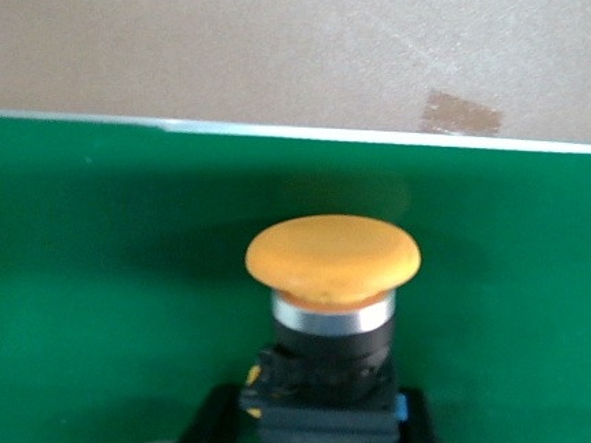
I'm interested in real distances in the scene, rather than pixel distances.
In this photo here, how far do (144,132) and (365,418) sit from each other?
0.09 m

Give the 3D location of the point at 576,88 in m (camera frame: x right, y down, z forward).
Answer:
(0.104, -0.049, 0.186)

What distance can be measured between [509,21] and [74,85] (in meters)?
0.17

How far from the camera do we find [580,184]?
0.13m

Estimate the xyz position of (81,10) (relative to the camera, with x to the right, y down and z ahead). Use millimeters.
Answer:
(-79, -79, 207)

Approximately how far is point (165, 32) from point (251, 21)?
0.107 feet

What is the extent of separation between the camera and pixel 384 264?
0.12m

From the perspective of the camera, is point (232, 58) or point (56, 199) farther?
point (232, 58)

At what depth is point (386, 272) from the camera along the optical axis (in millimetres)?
119

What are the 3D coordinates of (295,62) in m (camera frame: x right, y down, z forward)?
(0.000, -0.059, 0.199)

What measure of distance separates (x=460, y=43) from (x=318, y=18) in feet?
0.17

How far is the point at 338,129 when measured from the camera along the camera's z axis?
201mm

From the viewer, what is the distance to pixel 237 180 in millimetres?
138

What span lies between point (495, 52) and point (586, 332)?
0.11 m

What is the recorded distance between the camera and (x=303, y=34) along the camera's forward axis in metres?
0.20

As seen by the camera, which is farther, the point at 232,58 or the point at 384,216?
the point at 232,58

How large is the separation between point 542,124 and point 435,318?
0.323ft

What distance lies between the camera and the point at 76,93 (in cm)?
21.3

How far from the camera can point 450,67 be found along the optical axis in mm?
191

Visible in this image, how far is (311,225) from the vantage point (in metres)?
0.13

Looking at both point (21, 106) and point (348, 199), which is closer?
point (348, 199)
